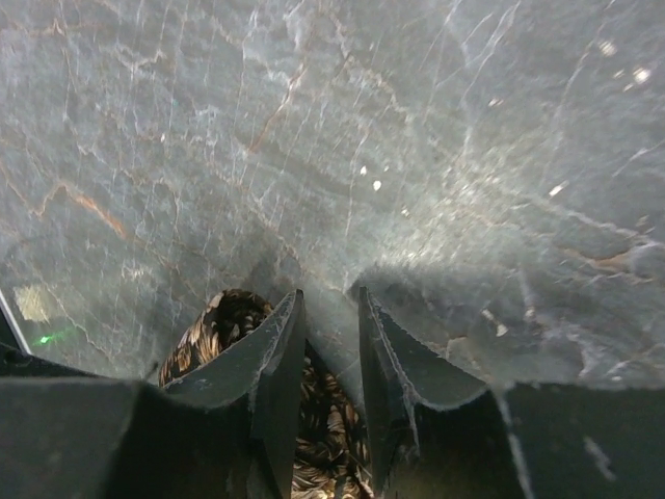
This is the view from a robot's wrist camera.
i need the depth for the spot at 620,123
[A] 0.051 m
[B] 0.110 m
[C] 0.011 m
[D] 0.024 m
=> [B]
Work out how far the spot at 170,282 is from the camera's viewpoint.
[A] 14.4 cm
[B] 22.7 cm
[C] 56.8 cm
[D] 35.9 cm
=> [B]
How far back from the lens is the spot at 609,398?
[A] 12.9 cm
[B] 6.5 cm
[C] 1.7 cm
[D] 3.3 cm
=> [D]
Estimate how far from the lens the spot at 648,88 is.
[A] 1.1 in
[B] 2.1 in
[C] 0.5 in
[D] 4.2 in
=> [D]
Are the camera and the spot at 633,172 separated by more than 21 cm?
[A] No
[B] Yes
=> [A]
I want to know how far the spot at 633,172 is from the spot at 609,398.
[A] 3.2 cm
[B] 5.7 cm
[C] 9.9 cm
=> [C]
